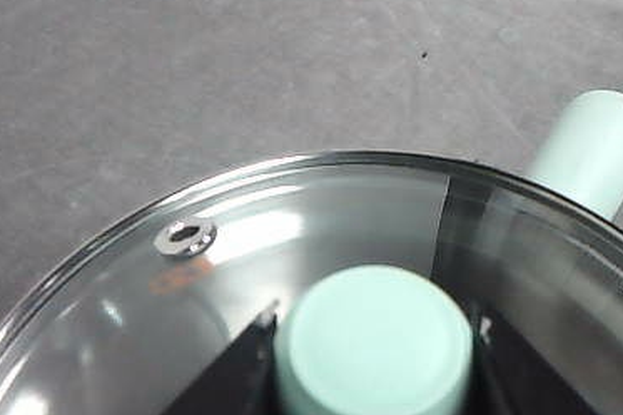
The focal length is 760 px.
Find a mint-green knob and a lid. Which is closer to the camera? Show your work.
Mint-green knob: pixel (371, 350), depth: about 10.8 cm
Lid: pixel (112, 337), depth: about 16.7 cm
Depths: 10.8 < 16.7
Answer: mint-green knob
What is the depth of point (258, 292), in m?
0.179
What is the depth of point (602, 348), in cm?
17.5
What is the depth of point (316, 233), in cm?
18.7
